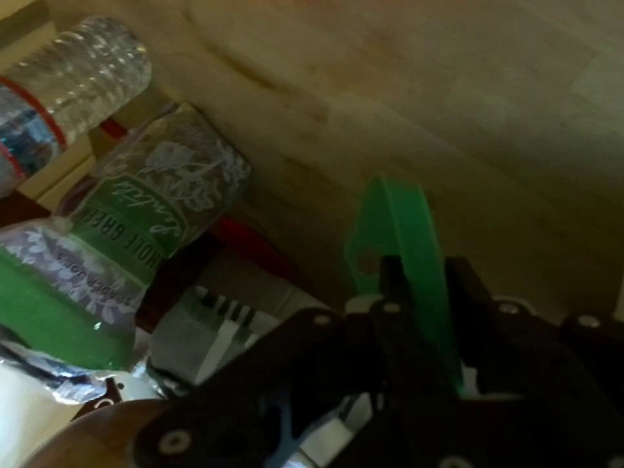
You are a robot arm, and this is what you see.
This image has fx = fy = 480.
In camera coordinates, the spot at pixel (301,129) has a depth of 0.35m.
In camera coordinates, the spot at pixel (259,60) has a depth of 0.32m.
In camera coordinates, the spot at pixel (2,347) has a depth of 0.41m.
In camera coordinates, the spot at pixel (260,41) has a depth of 0.31m.
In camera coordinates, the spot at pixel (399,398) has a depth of 0.09m.
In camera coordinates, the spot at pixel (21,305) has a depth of 0.32m.
